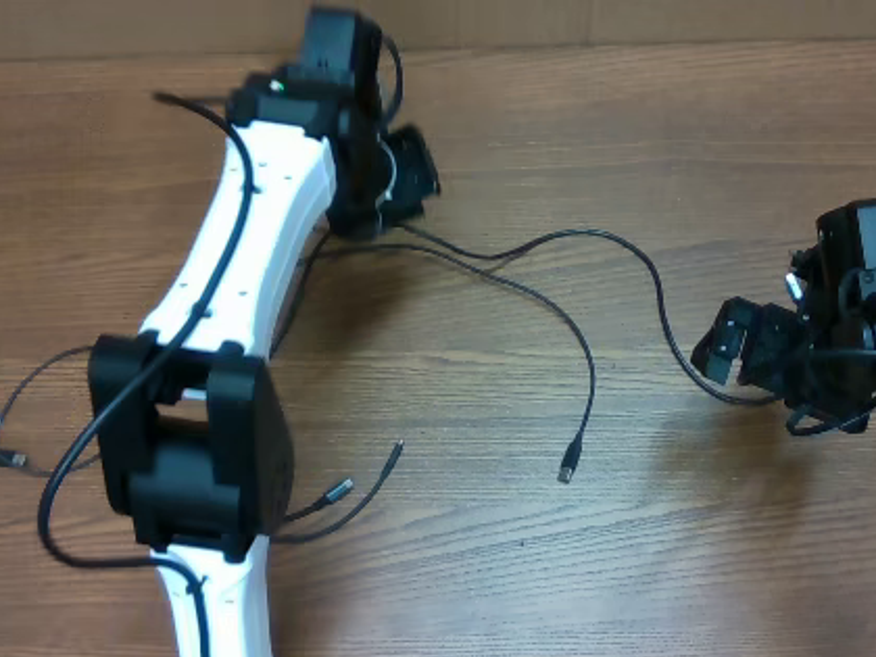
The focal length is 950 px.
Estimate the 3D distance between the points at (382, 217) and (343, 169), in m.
0.15
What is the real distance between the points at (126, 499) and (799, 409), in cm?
49.2
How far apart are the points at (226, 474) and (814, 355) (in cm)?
41.4
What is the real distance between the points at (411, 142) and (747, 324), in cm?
31.1
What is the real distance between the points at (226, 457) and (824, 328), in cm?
42.7
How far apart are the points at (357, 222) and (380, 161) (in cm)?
7.2
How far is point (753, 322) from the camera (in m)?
0.73
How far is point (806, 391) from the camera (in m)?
0.71
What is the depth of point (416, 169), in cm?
78.8
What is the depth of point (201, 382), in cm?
53.6
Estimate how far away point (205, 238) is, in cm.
55.5
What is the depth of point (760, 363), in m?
0.72
